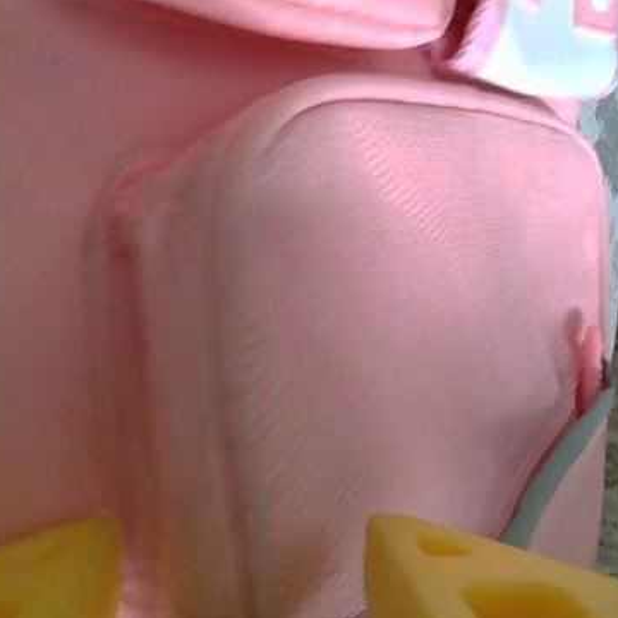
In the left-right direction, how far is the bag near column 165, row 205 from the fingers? Roughly 1 centimetre to the left for the bag near column 165, row 205.
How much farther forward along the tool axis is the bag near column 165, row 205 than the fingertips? I'd say 2 centimetres.
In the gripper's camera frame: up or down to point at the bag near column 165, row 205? Up, as the camera sees it.
